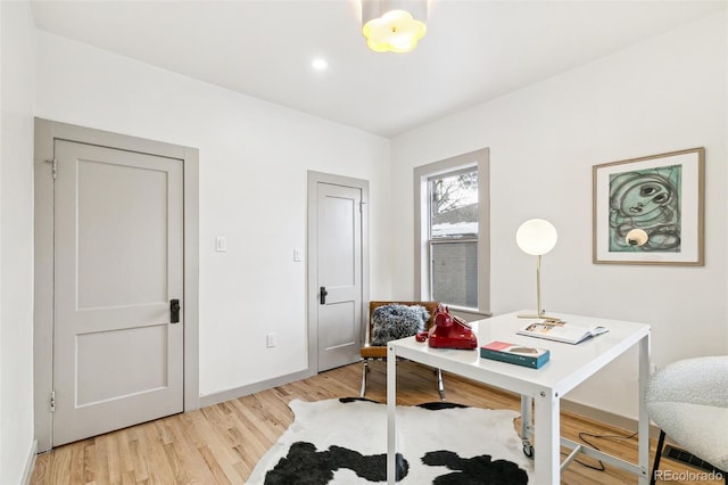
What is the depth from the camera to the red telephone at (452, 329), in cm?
153.1
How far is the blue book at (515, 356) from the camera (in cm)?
131.1
